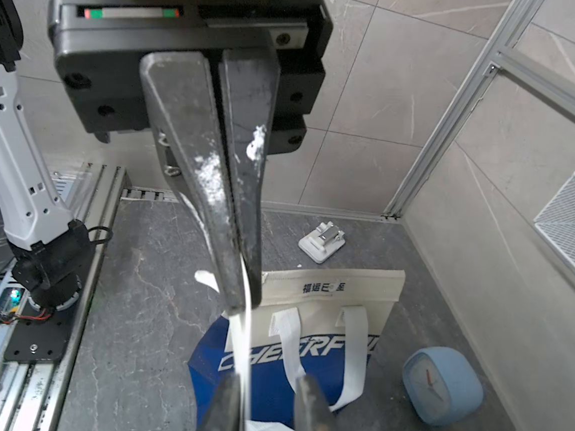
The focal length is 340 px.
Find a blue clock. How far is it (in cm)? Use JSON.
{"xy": [445, 391], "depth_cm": 48.5}
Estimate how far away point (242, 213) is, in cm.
10.4
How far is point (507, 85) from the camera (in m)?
0.684
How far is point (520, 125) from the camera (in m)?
0.649
